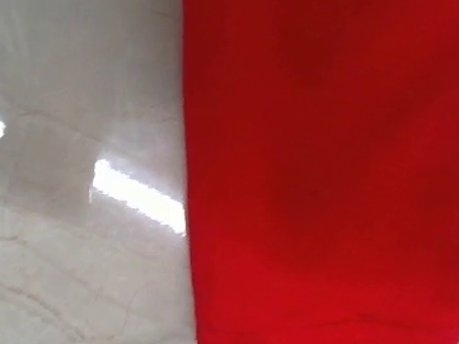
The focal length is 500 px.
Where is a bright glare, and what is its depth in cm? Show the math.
Position in the image: (112, 183)
Edges: (94, 171), (184, 222)
Size in the image = sqrt((184 - 94)**2 + (222 - 171)**2) = 103 px
Real size ~ 2.5 cm
Distance = focal length * real size / size in the image = 500 * 2.5 / 103 = 12.1 cm
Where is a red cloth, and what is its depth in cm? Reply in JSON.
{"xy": [380, 43], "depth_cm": 9.7}
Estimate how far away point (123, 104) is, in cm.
10.5
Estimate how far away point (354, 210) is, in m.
0.115
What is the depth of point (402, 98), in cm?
10.3
